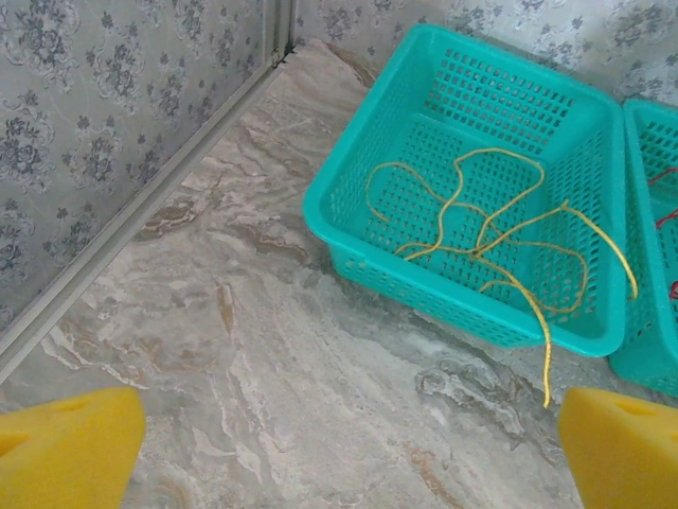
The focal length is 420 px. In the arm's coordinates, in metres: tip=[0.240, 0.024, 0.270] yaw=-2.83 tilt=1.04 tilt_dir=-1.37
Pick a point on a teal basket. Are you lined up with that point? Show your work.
Teal basket: at (646, 361)
Spot straight below the gripper: (285, 494)
Offset right in the picture ≈ 0.294 m
Offset up in the picture ≈ 0.098 m
Picture right, in the arm's axes = (cos(yaw), sin(yaw)) = (cos(-2.83), sin(-2.83)) = (-0.952, -0.307)
Picture up, in the arm's axes = (-sin(yaw), cos(yaw)) = (0.307, -0.952)
Move = offset right × picture right + offset up × picture up = 0.294 × (-0.952, -0.307) + 0.098 × (0.307, -0.952) = (-0.250, -0.184) m
New position = tip + move = (0.240, 0.024) + (-0.250, -0.184) = (-0.010, -0.160) m
Length of the move = √((-0.250)² + (-0.184)²) = 0.310 m
Lined up (within 0.02 m)? 0.310 ≥ 0.02, so no
